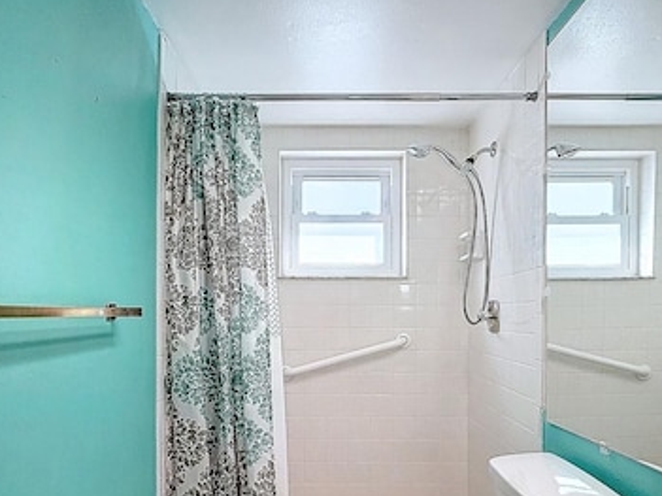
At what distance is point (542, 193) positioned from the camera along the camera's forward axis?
199 centimetres

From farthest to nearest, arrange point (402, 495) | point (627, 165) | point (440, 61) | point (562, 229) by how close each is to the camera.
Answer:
point (402, 495) > point (440, 61) > point (562, 229) > point (627, 165)

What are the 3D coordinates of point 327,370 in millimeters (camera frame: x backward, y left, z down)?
(-2769, 21, 607)

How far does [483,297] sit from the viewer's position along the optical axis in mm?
2556

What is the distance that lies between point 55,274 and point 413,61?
157 cm

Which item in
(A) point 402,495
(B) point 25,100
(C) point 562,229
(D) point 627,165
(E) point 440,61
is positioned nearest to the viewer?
(B) point 25,100

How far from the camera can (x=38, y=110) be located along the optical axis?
1.15 metres

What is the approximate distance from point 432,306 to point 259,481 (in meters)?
1.27

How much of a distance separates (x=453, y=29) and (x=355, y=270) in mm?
1224

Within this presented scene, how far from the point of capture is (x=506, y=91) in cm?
248

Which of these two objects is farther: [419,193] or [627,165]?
[419,193]

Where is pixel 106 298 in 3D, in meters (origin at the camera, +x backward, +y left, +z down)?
(-1.48, 0.58, 0.14)

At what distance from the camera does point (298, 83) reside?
2.48m

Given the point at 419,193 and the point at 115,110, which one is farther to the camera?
the point at 419,193

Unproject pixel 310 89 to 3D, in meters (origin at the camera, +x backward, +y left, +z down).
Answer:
(-2.54, 0.09, -0.65)

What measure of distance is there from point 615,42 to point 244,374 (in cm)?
148

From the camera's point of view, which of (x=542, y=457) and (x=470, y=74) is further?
(x=470, y=74)

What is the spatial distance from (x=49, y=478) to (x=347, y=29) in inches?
63.3

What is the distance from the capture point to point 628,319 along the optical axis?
1493 millimetres

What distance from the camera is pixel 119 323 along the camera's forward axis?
1574 mm

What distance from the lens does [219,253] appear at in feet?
6.67

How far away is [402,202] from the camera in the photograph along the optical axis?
114 inches

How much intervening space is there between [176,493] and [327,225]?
150cm
